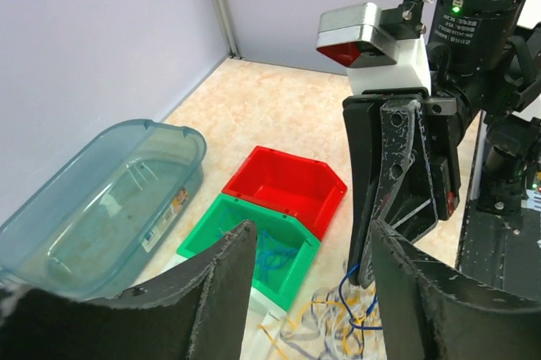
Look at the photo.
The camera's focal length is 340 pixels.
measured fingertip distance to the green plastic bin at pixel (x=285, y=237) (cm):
40.9
